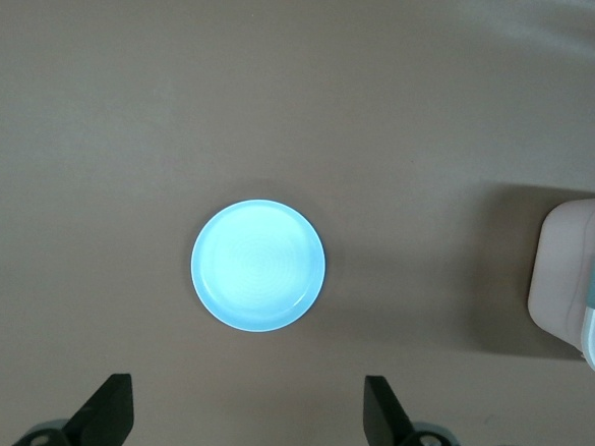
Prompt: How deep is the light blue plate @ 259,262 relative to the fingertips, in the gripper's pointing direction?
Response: 0.399 m

